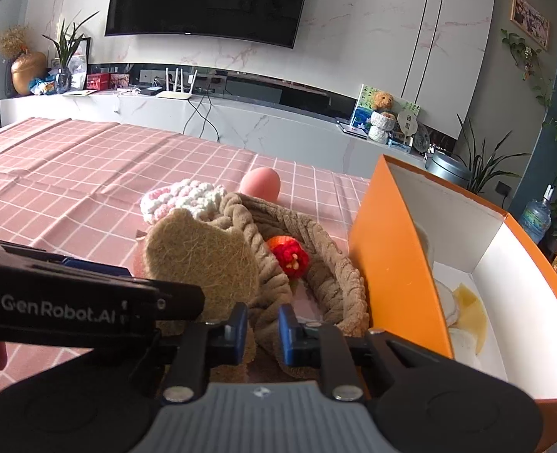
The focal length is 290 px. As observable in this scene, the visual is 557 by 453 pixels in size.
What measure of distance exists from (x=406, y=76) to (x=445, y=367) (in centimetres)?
182.4

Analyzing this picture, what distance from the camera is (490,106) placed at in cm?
142.8

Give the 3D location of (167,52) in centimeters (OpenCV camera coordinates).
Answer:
(-68.4, -111.4, 149.4)

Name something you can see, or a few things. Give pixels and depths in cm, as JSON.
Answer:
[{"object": "red knitted strawberry", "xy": [291, 257], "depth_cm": 24.5}, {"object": "open orange box", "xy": [395, 252], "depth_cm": 18.5}, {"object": "brown plush basket", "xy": [329, 268], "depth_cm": 25.6}]

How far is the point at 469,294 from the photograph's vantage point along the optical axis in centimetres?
24.5

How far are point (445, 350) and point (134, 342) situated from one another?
4.39 inches

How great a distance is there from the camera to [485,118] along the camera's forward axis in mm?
1479

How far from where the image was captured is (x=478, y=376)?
0.057 m

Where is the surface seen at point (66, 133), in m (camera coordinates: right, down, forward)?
(-0.475, -0.219, 0.500)

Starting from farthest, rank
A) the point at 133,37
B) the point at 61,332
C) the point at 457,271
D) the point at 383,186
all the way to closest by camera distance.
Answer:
1. the point at 133,37
2. the point at 457,271
3. the point at 383,186
4. the point at 61,332

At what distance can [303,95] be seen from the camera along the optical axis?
63.32 inches

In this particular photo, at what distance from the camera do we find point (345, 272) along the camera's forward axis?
231 millimetres

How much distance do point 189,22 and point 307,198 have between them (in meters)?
1.526

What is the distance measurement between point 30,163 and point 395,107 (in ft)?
5.705

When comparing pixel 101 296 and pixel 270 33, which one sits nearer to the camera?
pixel 101 296

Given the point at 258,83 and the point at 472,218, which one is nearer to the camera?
the point at 472,218

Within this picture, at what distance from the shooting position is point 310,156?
1.538 m

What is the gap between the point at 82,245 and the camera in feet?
0.804
